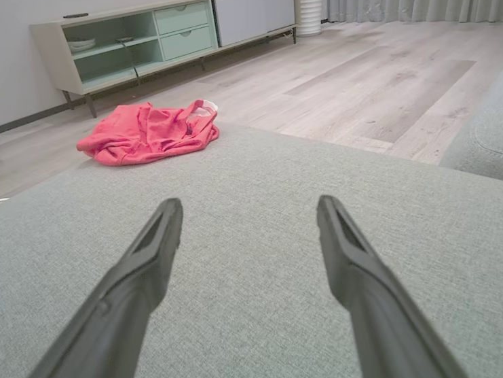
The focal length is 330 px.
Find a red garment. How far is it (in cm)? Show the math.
Position in the image: (148, 133)
Edges: (80, 139), (216, 126)
Size in pixels = sqrt((216 - 80)^2 + (139 - 126)^2) = 137 px
Actual size: about 20.2 cm
Distance from the camera = focal length * actual size / size in pixels = 330 * 20.2 / 137 = 48.7 cm
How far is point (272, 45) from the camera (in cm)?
298.3
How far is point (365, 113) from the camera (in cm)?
142.9
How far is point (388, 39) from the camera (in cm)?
259.2
